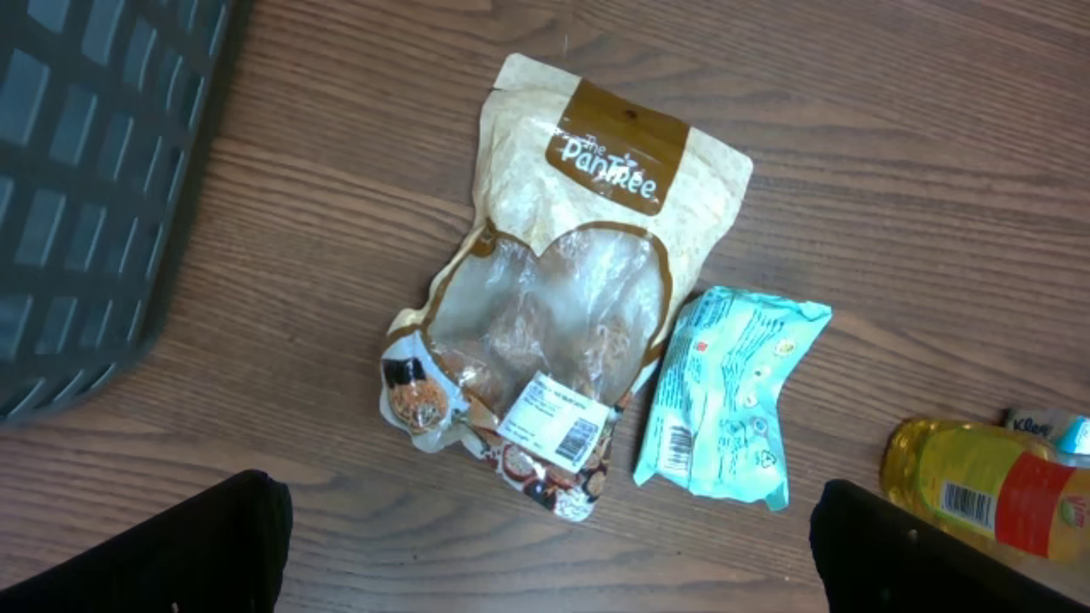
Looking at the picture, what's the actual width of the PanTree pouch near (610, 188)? 12.1 centimeters.
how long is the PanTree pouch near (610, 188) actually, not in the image 20.9 centimeters.
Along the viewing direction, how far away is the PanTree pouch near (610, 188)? 29.2 centimeters.
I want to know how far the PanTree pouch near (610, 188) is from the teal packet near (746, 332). 10.4 centimeters.
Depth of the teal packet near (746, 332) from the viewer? 29.0 centimeters.
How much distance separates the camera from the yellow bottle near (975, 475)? 27.6 centimeters.
